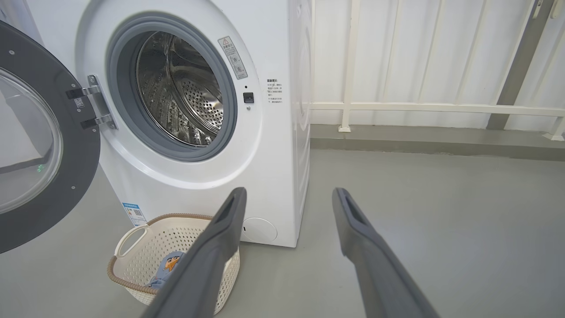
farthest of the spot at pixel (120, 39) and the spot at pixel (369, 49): the spot at pixel (369, 49)
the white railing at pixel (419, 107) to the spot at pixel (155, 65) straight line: 122.3 centimetres
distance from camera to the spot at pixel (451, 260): 59.0 centimetres
